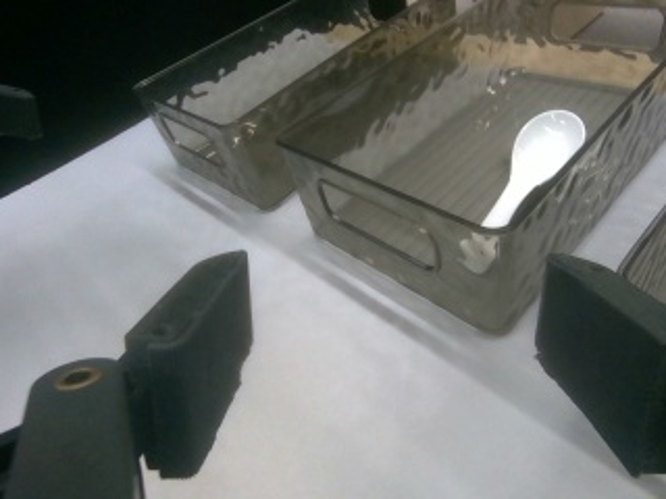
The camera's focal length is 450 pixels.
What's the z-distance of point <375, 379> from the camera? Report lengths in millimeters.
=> roughly 226 millimeters
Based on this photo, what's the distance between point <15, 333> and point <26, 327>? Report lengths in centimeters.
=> roughly 0.7 centimeters
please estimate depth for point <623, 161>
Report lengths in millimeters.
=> roughly 241 millimeters
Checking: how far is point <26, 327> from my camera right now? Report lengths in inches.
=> roughly 12.7 inches
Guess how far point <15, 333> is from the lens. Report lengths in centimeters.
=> roughly 31.9 centimeters
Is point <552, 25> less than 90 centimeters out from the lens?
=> yes
